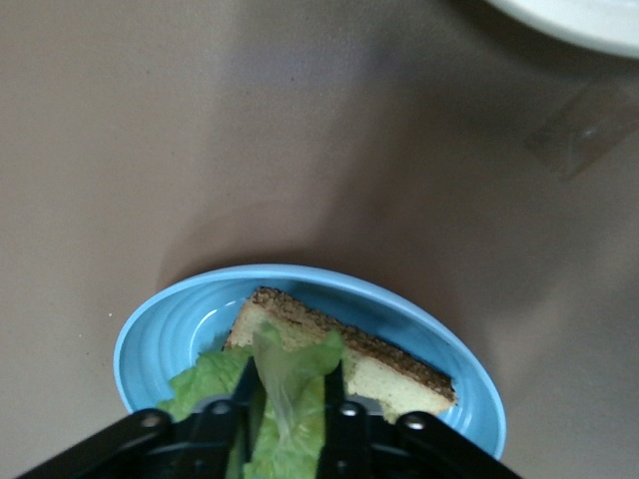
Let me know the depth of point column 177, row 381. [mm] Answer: 185 millimeters
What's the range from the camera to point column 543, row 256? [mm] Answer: 151 millimeters
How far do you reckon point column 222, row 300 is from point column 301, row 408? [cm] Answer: 6.5 centimeters
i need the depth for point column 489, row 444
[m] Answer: 0.182 meters
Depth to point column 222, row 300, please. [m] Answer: 0.179 meters
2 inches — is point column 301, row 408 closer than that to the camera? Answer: nope
